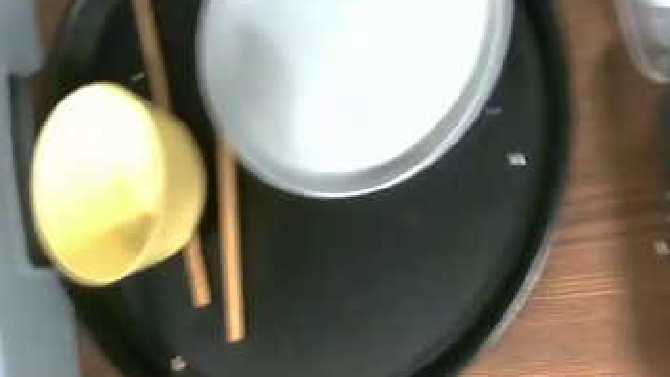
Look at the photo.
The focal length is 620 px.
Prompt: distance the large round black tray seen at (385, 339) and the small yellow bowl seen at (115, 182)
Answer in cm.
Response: ~21.8 centimeters

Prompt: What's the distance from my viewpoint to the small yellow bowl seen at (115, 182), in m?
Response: ~0.433 meters

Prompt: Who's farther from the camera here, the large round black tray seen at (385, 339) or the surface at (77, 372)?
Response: The surface at (77, 372)

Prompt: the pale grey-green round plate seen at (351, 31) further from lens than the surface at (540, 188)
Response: Yep

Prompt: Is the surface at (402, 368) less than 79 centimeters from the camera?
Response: Yep

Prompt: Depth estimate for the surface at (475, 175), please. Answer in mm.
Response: ~331 millimeters

